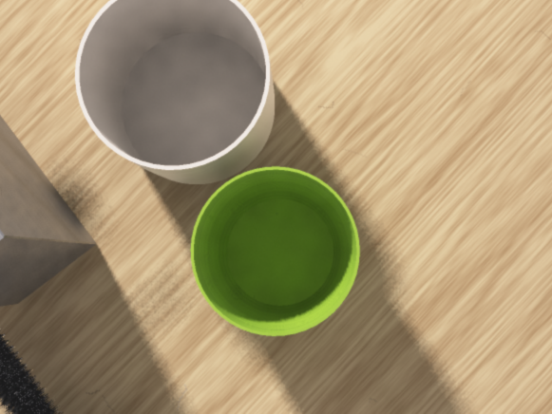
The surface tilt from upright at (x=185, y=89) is 90 deg.
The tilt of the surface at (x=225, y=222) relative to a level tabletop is 80 deg.
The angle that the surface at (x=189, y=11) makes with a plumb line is 1 deg.
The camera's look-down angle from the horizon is 86 deg.
